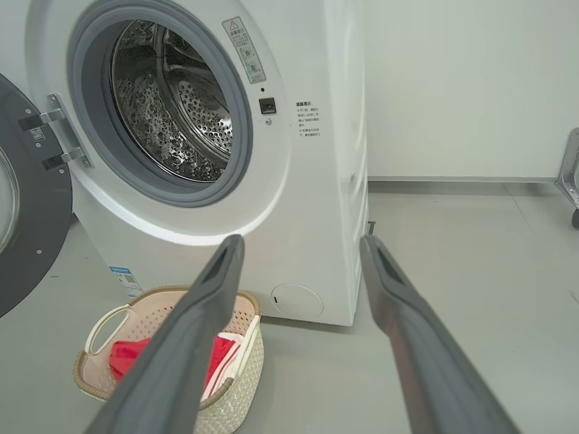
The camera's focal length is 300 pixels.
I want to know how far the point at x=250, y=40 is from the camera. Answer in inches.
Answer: The depth is 15.4 in.
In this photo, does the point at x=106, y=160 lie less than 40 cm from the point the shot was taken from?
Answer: No.
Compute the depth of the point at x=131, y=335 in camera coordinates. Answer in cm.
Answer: Roughly 57.3 cm.
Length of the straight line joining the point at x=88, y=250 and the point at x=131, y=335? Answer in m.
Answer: approx 0.691 m
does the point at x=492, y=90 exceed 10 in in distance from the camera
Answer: Yes.
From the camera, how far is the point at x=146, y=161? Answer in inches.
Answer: About 24.8 in from the camera.
